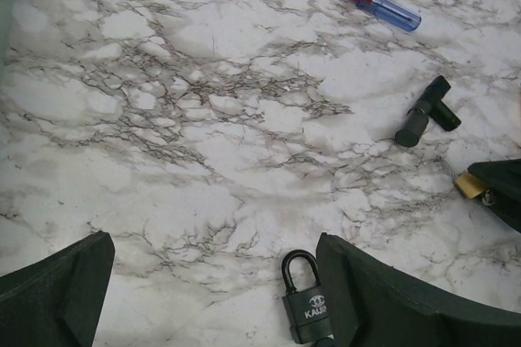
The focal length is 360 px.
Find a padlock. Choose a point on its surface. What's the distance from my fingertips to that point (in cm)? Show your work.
Where the fingertips would meet: at (214, 243), depth ~ 14.9 cm
Padlock: at (306, 308), depth ~ 34.9 cm
Forward = object depth - fingertip depth = 34.9 - 14.9 = 20.0 cm
Right of the fingertips ~ 8.0 cm
Down from the fingertips ~ 8.9 cm
Total distance = sqrt(forward**2 + right**2 + down**2) = sqrt(20.0**2 + 8.0**2 + 8.9**2) = 23.3 cm
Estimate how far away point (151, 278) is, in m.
0.35
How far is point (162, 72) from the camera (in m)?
0.41
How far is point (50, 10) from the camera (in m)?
0.40
